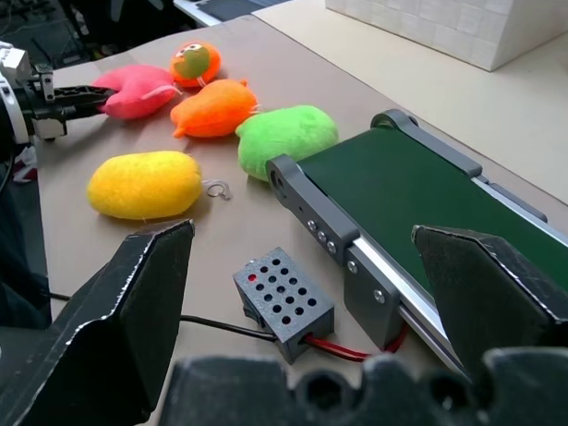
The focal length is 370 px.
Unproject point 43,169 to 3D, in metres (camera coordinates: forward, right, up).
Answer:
(0.397, -0.267, 0.048)

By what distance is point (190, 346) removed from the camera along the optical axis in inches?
9.37

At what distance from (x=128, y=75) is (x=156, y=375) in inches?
17.41

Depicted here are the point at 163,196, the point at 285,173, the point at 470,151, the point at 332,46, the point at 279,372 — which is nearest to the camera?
the point at 279,372

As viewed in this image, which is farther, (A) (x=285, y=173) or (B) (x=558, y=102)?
(B) (x=558, y=102)

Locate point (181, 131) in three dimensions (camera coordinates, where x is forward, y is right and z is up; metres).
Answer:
(0.376, -0.106, 0.084)

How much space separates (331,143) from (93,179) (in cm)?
21.4

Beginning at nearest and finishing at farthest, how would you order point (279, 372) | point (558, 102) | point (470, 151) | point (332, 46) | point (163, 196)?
point (279, 372) → point (163, 196) → point (470, 151) → point (558, 102) → point (332, 46)

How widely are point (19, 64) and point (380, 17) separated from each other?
47.9 centimetres

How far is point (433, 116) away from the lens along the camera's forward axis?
398 millimetres

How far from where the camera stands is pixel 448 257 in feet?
0.284

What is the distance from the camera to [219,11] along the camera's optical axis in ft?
3.299

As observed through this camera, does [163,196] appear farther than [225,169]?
No

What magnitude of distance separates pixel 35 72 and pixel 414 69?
45.2 centimetres

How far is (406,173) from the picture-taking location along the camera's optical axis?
248 mm

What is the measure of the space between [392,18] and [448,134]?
0.845 feet

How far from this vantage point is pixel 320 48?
55.7cm

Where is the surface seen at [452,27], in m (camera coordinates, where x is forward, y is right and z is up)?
(0.458, 0.212, 0.234)

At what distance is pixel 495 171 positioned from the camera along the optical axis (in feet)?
1.075

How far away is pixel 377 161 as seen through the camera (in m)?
0.261

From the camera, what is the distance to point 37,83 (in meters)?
0.379

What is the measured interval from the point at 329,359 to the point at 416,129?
17.6cm

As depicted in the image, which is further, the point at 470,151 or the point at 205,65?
the point at 205,65
